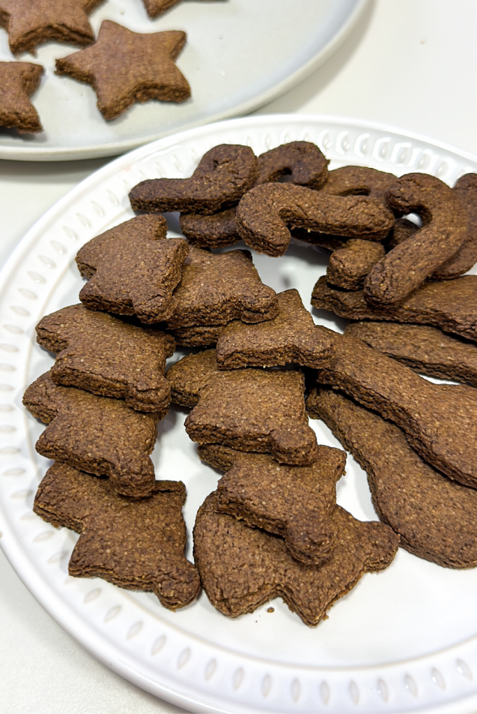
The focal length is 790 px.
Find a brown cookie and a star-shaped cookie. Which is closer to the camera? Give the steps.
Brown cookie: pixel (276, 571), depth ≈ 25.9 cm
Star-shaped cookie: pixel (128, 67), depth ≈ 39.0 cm
Depths: 25.9 < 39.0
Answer: brown cookie
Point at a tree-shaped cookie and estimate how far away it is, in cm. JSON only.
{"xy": [122, 533], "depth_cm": 26.3}
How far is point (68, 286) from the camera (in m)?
0.333
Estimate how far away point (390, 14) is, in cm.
48.1
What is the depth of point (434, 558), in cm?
26.9
